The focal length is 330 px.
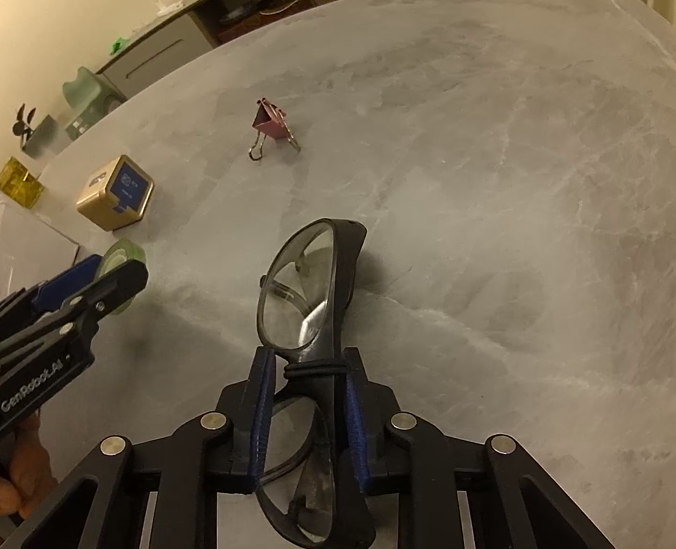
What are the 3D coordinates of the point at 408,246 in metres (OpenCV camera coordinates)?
(0.034, -0.013, 0.158)

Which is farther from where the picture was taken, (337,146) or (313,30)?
(313,30)

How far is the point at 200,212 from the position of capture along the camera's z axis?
0.223m

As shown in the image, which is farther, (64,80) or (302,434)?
(64,80)

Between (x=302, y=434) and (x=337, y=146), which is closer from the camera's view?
(x=302, y=434)

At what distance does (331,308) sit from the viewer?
120mm

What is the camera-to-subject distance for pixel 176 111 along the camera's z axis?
333 mm

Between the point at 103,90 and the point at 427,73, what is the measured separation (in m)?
2.113

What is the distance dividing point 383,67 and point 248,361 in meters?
0.238

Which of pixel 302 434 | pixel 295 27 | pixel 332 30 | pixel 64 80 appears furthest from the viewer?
pixel 64 80

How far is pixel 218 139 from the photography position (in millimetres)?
260

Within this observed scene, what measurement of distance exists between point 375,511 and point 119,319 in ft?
0.698

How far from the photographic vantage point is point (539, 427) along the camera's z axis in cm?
10.4

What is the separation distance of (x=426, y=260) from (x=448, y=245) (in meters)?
0.013

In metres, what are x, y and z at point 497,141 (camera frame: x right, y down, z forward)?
(0.094, -0.075, 0.166)

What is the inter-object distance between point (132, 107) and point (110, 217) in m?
0.329

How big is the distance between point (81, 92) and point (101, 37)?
0.375 meters

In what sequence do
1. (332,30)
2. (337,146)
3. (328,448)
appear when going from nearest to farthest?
(328,448)
(337,146)
(332,30)

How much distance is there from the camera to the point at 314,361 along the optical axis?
0.367ft

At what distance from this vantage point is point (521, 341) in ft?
0.400

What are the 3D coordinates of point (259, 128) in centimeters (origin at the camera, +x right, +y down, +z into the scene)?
(-5.2, -10.0, 20.8)

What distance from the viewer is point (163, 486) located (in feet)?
0.167

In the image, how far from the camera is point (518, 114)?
16.9 centimetres
